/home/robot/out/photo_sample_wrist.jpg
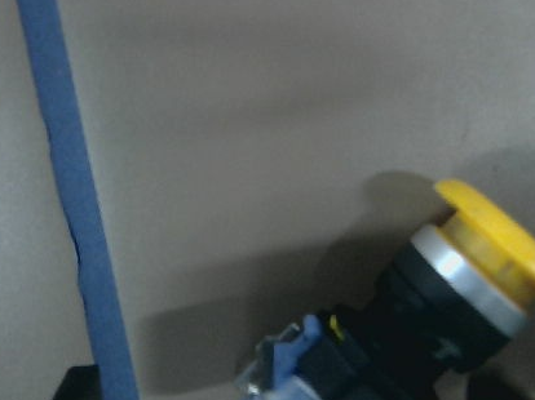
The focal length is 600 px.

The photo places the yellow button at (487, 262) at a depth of 13 centimetres.
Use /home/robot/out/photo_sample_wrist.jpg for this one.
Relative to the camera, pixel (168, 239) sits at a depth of 16 centimetres.
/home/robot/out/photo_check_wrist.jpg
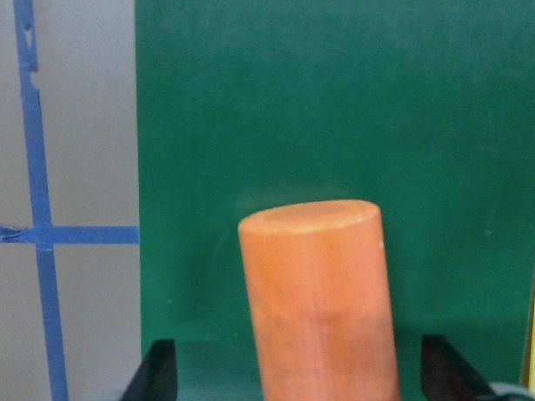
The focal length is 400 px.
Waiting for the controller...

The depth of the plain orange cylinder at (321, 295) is 12 centimetres.
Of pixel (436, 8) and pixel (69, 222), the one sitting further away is pixel (69, 222).
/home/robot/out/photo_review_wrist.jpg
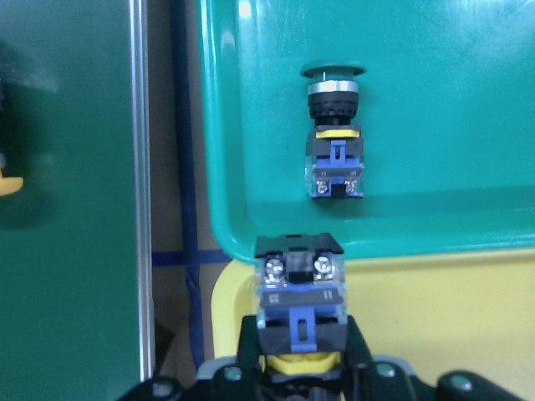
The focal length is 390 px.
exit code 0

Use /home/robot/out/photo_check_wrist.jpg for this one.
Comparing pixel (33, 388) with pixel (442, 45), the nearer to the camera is pixel (442, 45).
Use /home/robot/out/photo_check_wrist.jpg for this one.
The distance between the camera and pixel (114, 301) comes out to 23 centimetres.
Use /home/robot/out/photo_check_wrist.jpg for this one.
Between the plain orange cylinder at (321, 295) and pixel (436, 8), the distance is 10 centimetres.
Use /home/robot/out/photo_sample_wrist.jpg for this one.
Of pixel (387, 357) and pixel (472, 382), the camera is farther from pixel (472, 382).
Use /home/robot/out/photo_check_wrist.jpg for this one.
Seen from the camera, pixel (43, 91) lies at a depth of 21 centimetres.
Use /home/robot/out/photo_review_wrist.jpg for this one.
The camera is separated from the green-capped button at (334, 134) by 21 centimetres.
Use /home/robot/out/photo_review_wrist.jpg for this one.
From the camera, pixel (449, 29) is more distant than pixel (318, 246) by 10 centimetres.
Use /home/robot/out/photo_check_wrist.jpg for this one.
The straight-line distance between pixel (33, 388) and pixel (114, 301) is 8 centimetres.
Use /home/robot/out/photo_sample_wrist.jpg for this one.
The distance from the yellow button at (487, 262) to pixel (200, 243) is 7 centimetres.
